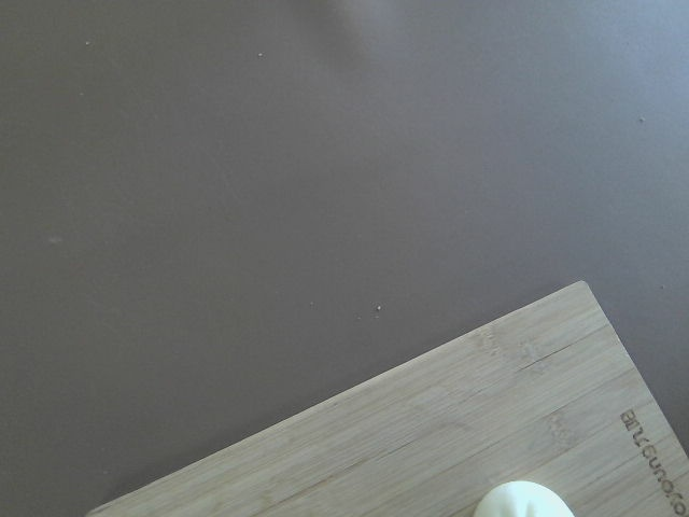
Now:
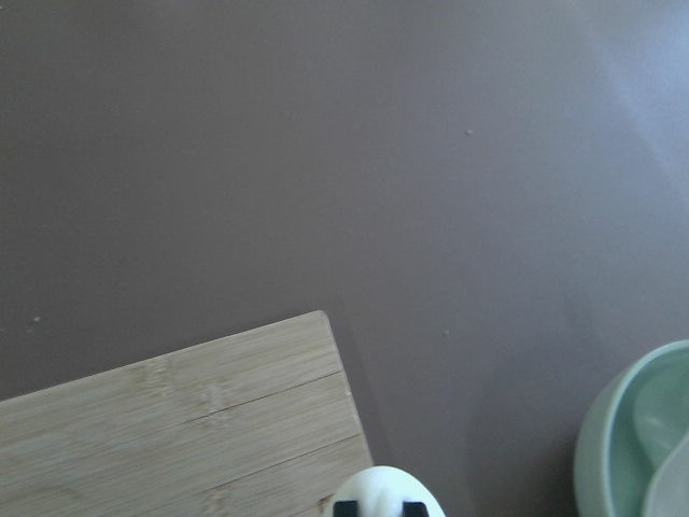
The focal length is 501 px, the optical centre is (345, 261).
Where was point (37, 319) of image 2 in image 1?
[379, 307]
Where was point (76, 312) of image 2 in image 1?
[407, 300]
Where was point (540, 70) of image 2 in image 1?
[686, 59]
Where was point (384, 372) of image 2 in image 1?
[628, 321]
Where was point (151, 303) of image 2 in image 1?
[454, 287]
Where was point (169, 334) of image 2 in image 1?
[474, 309]
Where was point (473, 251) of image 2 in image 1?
[668, 220]
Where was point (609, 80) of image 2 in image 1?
out of view
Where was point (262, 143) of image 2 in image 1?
[494, 151]
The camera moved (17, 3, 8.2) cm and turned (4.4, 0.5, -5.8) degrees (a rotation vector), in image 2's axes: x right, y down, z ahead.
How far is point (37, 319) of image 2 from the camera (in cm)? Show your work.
In image 1: (379, 307)
Lens distortion: small
With the camera's turn undone = (379, 307) rotated by (-4.4, -0.5, 5.8) degrees = (368, 349)
Parallax in x = 368 - 37 = 331 px
Pixels from centre = 368 - 345 = 23 px
Depth = (focal length · move right - pixels from centre · move ahead) / parallax = (501 · 17 - 23 · 8.2) / 331 = (8517 - 188.6) / 331 = 8328.4 / 331 = 25.2 cm
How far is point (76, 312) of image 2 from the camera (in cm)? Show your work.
In image 1: (407, 300)
Lens distortion: small
With the camera's turn undone = (407, 300) rotated by (-4.4, -0.5, 5.8) degrees = (397, 345)
Parallax in x = 397 - 76 = 321 px
Pixels from centre = 397 - 345 = 52 px
Depth = (focal length · move right - pixels from centre · move ahead) / parallax = (501 · 17 - 52 · 8.2) / 321 = (8517 - 426.4) / 321 = 8090.6 / 321 = 25.2 cm
